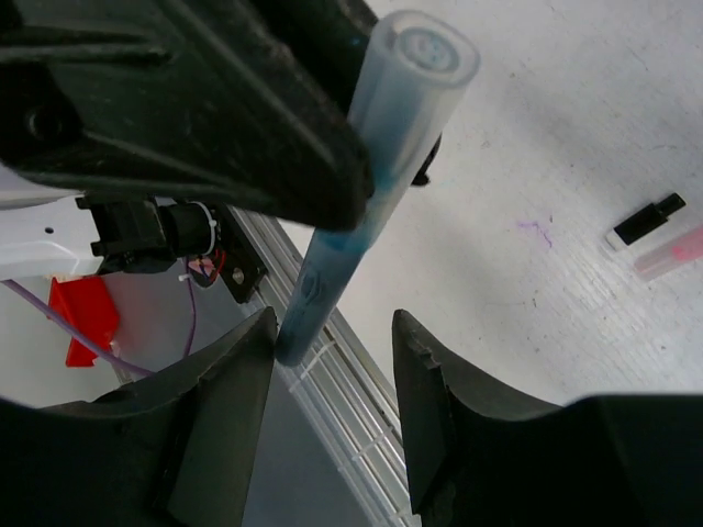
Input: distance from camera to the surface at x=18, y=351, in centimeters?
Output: 142.6 centimeters.
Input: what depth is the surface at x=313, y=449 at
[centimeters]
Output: 48.6 centimeters.
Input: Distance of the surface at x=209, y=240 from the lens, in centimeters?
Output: 50.2 centimeters.
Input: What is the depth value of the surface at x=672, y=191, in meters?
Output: 0.229 meters.
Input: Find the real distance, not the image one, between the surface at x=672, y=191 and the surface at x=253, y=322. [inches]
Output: 9.2 inches.
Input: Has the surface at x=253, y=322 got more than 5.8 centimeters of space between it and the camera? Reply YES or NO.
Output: YES.
